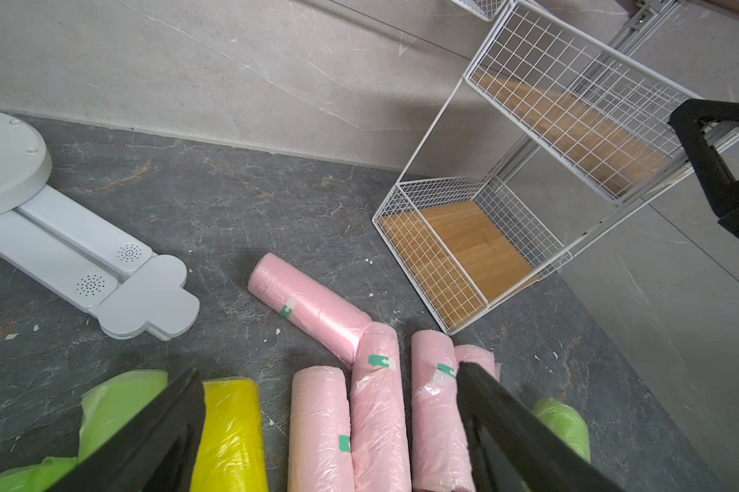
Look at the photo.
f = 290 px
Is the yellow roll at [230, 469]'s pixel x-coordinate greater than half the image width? No
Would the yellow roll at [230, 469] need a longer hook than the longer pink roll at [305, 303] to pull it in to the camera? No
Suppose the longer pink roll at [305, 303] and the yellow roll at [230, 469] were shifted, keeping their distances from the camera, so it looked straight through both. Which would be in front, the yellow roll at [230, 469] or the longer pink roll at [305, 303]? The yellow roll
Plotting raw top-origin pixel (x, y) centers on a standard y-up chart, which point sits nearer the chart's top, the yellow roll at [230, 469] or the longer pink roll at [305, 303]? The yellow roll
